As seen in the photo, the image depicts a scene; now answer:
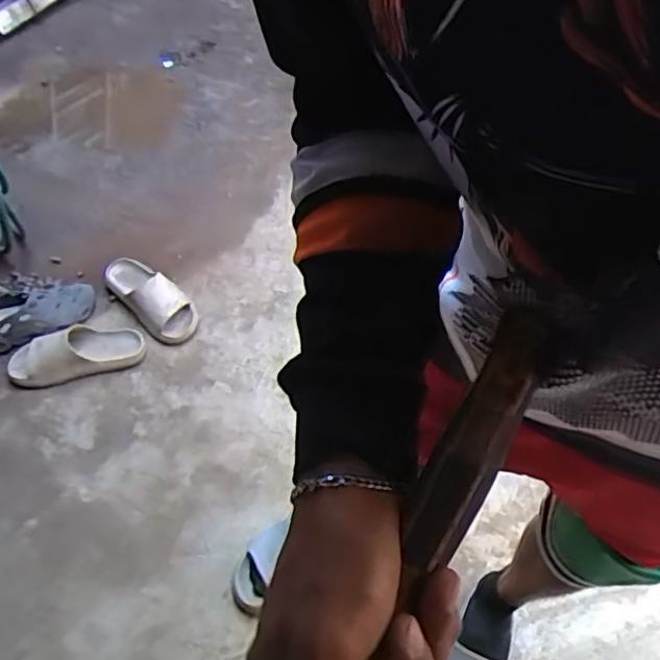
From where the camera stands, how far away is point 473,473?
26.7 centimetres

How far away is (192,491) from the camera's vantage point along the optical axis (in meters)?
1.199

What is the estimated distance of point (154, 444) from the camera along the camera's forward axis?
1.272 m

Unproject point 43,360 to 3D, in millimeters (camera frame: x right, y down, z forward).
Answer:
(-626, 67, 1325)

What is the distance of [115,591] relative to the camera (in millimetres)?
1067

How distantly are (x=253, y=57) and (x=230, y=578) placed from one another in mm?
2083

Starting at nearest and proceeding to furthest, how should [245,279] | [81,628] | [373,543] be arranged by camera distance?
[373,543], [81,628], [245,279]

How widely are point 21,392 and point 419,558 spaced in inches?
48.25

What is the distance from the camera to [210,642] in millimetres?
1036

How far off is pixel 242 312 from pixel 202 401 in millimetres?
269

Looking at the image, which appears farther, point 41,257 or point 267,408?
point 41,257

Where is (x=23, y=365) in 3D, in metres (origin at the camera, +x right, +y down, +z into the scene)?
(-0.657, 0.077, 1.299)

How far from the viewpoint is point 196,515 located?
1171 millimetres

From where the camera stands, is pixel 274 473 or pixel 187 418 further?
pixel 187 418

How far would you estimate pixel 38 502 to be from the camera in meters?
1.161

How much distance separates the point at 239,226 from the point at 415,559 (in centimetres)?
157.4

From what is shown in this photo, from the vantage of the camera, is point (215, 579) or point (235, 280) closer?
point (215, 579)

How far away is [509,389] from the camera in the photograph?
285 millimetres

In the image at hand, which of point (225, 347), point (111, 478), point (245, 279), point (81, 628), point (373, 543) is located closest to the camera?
point (373, 543)

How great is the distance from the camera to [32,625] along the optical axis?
3.438ft

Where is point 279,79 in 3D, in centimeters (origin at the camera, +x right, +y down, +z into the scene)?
(-18.9, -94.2, 232.2)

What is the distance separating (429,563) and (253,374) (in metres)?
1.101

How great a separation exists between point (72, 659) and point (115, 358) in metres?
0.632
